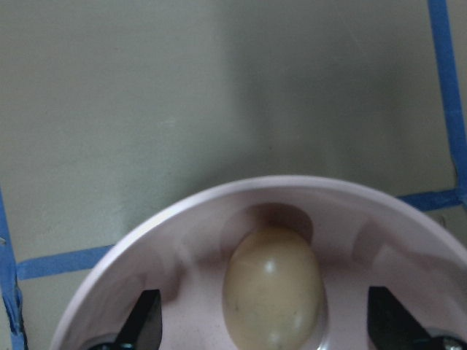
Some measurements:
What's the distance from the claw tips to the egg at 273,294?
Around 2.6 centimeters to the egg at 273,294.
